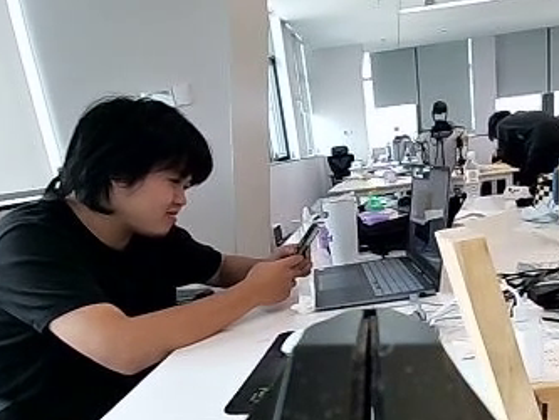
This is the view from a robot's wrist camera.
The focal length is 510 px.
<question>Could you tell me how far apart the point at [76, 237] and the point at [410, 346] really are?</question>
<answer>From the point at [76, 237] to the point at [410, 346] it is 1.014 metres.</answer>
<question>Straight-line distance, the point at [49, 288] to the point at [225, 348]?</question>
<answer>The vector from the point at [49, 288] to the point at [225, 348] has a length of 0.312 metres.</answer>
<question>Not the pixel distance, the real one: how far is the point at [514, 402] from the point at [395, 388]?</question>
<answer>A string stretched from the point at [514, 402] to the point at [395, 388] would measure 0.185 metres.</answer>
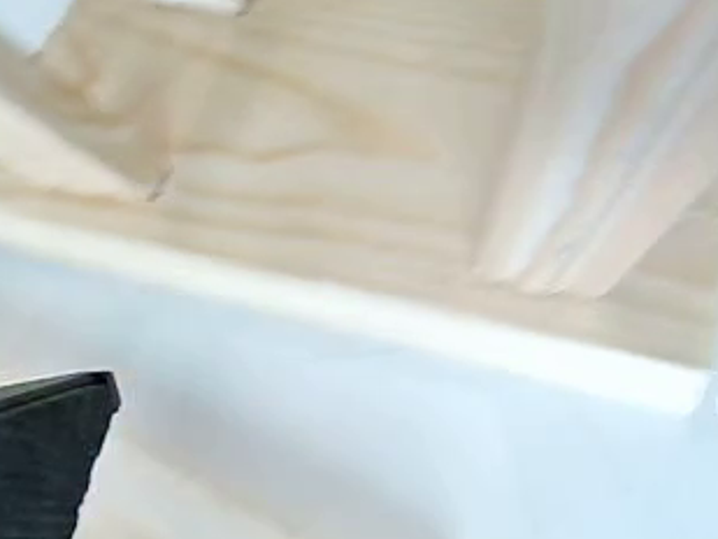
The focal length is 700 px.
<question>Could you tell me how far apart the point at [328, 94] and the point at [159, 159] really are?</question>
<answer>From the point at [328, 94] to the point at [159, 159] it is 0.057 metres.</answer>
<question>Straight-line distance, the point at [352, 447] to the point at [602, 256]?</question>
<answer>The vector from the point at [352, 447] to the point at [602, 256] has a length of 0.082 metres.</answer>
<question>Not the pixel distance, the real one: how far is the point at [286, 475] from the point at [496, 400]?</question>
<answer>A string stretched from the point at [286, 475] to the point at [496, 400] would measure 0.060 metres.</answer>
